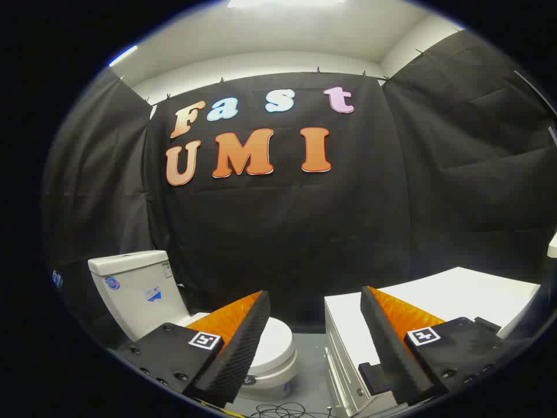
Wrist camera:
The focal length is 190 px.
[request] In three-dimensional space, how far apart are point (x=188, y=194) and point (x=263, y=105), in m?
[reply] approx. 0.973m
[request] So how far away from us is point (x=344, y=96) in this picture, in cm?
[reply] approx. 119.3cm
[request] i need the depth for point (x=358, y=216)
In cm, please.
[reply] approx. 113.8cm
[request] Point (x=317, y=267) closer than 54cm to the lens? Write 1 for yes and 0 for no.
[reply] 0
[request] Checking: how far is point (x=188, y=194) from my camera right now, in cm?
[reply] approx. 133.0cm
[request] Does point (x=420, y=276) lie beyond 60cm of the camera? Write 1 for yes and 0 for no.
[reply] 1
